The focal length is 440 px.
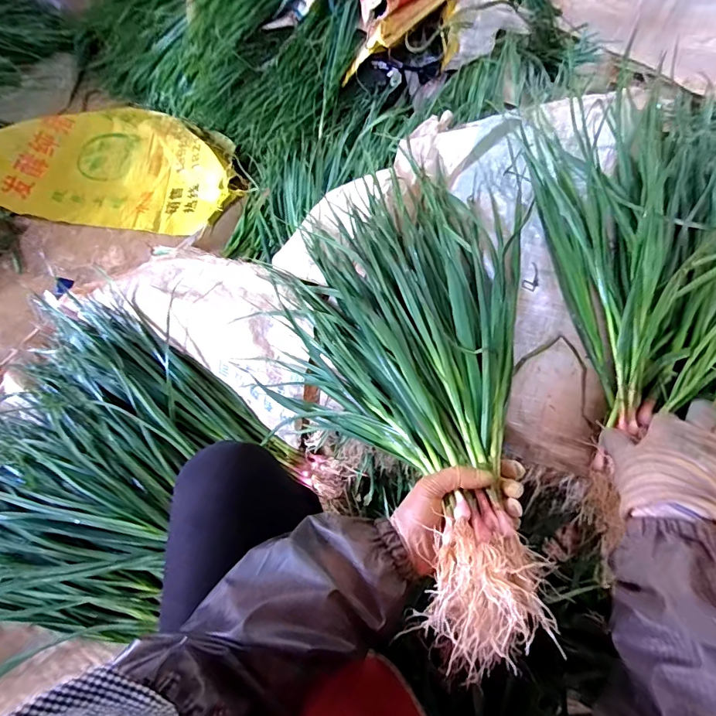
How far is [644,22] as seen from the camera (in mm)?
1629

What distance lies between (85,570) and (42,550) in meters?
0.077

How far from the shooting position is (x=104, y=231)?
110.1cm

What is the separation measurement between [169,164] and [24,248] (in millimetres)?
404

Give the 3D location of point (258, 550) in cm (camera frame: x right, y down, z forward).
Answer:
(-8.8, 17.1, 39.1)

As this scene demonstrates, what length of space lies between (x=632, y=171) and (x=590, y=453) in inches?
14.77

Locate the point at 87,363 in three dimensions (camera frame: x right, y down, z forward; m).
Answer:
(-0.505, 0.011, 0.822)

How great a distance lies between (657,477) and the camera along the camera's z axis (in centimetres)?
36.2

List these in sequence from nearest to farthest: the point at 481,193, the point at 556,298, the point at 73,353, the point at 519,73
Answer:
the point at 556,298
the point at 481,193
the point at 73,353
the point at 519,73

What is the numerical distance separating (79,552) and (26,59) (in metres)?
1.409

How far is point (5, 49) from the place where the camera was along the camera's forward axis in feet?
4.023

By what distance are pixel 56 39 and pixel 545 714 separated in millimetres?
2096

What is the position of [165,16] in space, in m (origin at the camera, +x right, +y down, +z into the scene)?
(-0.570, -1.013, 1.306)

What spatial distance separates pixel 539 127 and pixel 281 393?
55.2 cm

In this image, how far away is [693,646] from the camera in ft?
0.958

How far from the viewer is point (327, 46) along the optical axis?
3.256ft

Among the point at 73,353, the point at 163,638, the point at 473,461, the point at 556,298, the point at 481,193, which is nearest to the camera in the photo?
the point at 163,638

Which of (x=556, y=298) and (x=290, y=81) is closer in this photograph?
(x=556, y=298)

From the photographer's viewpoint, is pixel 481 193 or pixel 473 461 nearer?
pixel 473 461

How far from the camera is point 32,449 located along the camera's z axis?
704 millimetres

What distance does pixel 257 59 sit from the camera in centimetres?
106.3

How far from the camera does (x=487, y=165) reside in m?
0.653

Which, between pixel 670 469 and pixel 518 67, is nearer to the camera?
pixel 670 469
